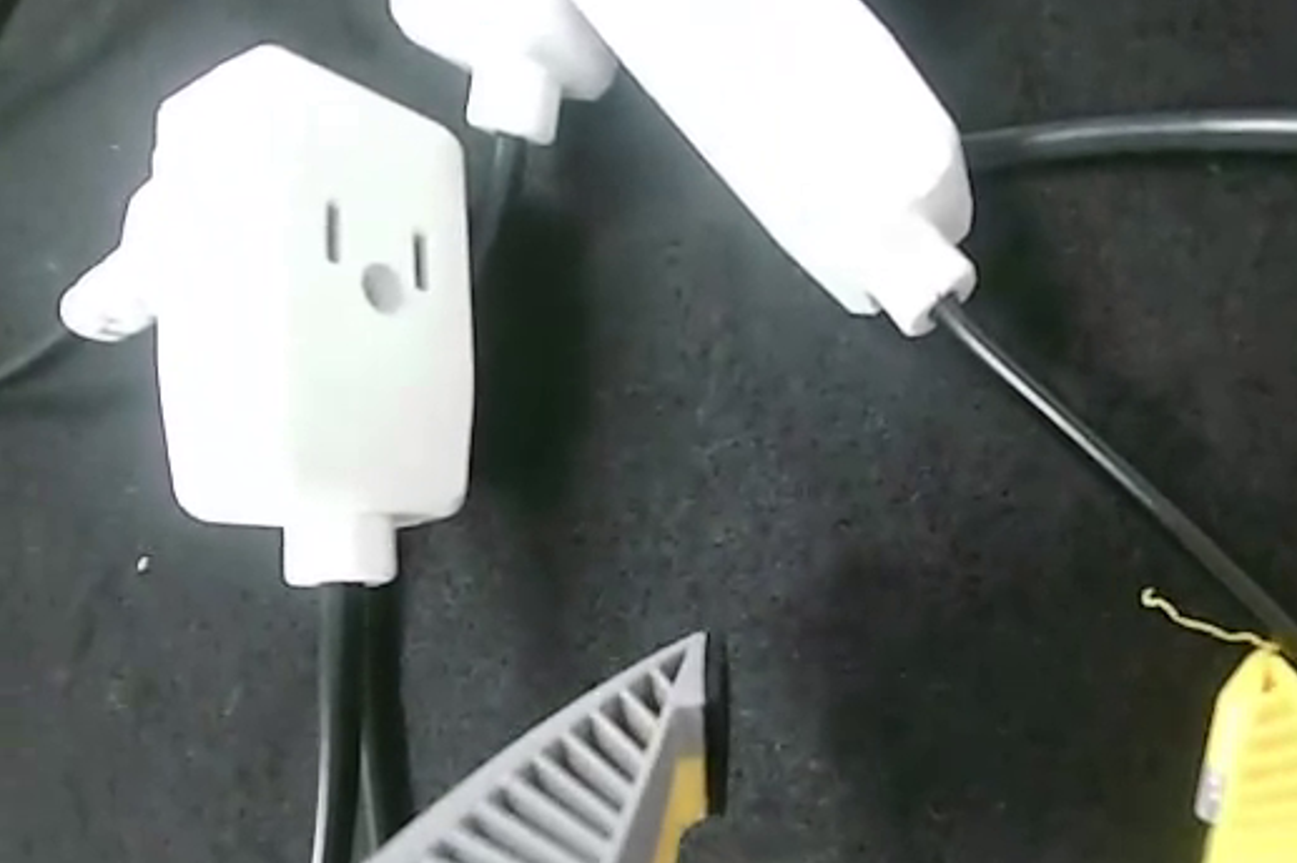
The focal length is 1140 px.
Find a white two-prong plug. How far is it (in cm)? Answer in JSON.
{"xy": [294, 257], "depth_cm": 12.0}
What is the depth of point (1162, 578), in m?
0.125
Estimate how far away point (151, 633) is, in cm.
16.8
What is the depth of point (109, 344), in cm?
17.3
